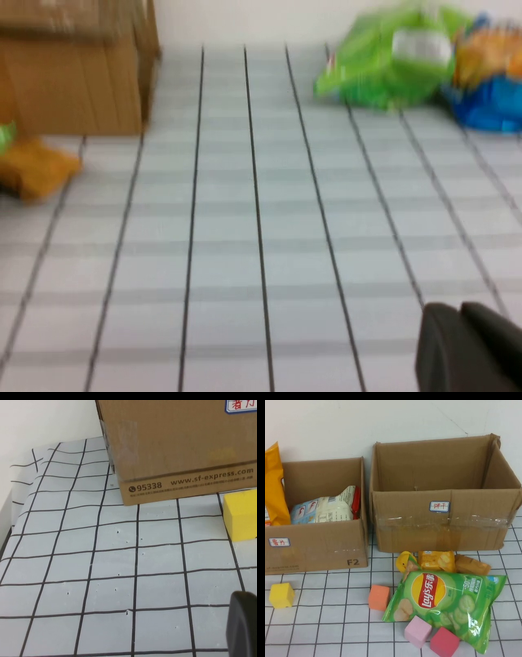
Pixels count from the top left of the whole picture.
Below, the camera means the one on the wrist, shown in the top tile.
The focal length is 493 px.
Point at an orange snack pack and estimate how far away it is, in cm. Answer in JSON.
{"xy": [37, 168], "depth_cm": 35.6}
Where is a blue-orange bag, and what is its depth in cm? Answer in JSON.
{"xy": [489, 73], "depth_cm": 42.4}
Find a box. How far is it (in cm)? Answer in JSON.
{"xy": [73, 73], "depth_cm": 37.7}
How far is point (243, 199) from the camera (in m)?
0.372
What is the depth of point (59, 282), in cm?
30.7
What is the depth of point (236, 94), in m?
0.492
